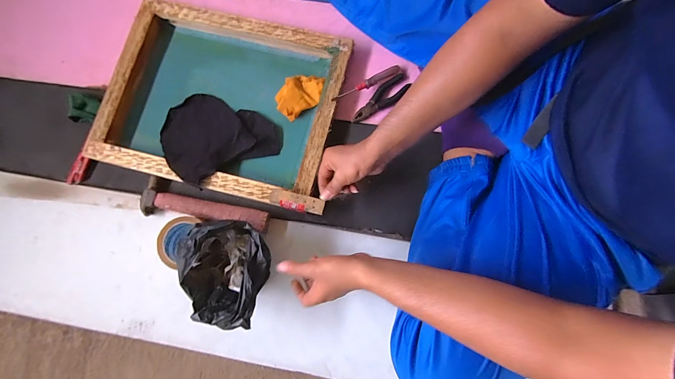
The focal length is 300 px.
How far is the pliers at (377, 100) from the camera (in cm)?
64.3
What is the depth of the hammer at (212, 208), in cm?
61.0
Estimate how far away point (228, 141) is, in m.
0.627
